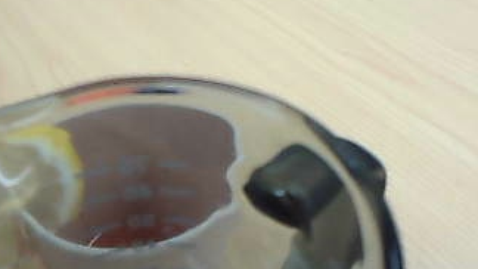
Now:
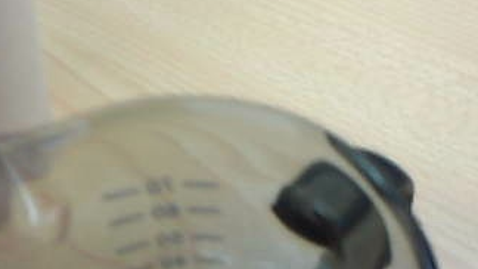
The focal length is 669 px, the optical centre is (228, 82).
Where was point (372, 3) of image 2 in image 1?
[461, 255]
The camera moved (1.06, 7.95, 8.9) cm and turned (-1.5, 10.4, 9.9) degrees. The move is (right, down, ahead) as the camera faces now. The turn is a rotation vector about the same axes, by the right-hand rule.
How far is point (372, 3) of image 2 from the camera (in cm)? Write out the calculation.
Match in image 1: (461, 255)
Lens distortion: small
With the camera's turn undone = (461, 255) rotated by (1.5, -10.4, -9.9) degrees = (354, 199)
Shift in y = 199 - 3 = 196 px
Pixels from centre = 199 - 82 = 117 px
Depth = (focal length * move down - pixels from centre * move ahead) / shift = (669 * 7.95 - 117 * 8.9) / 196 = (5318.55 - 1041.3) / 196 = 4277.25 / 196 = 21.8 cm
